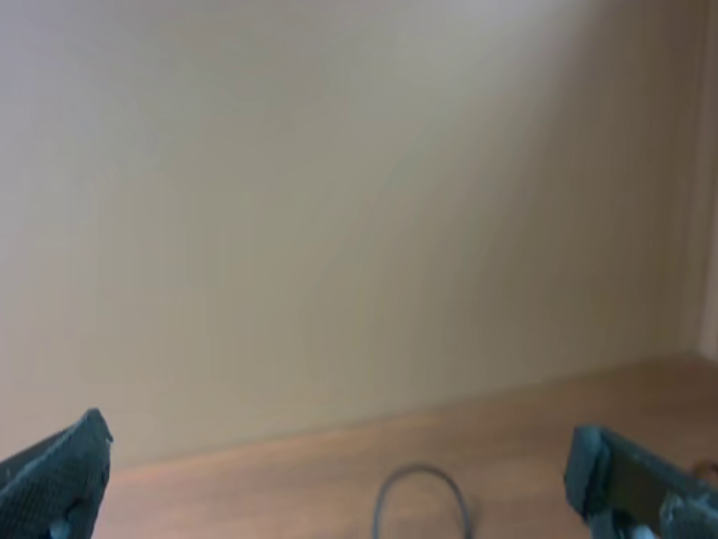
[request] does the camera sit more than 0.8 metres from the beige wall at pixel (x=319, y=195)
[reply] no
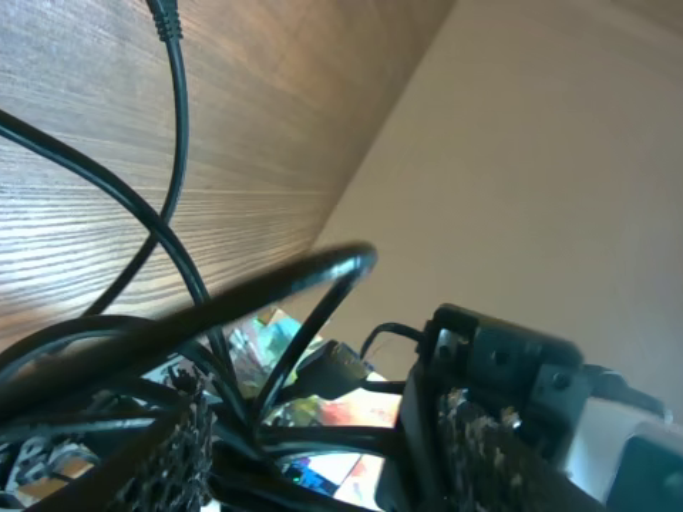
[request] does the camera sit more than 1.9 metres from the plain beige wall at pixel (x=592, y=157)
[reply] no
